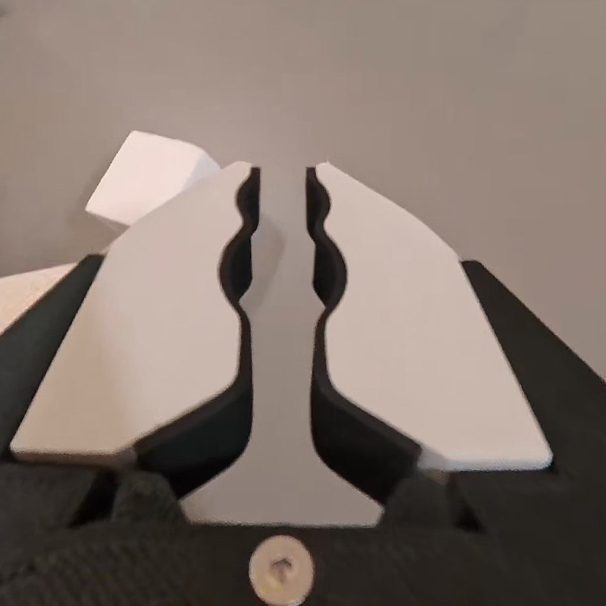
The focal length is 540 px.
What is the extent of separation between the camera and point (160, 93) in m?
0.34

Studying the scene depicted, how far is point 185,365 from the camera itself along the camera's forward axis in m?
0.08

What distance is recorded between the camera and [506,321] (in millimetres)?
87

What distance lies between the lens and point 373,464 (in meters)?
0.08

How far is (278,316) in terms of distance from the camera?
0.854 feet

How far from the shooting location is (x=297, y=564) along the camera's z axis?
0.191 feet

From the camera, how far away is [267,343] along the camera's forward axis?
25.8 cm
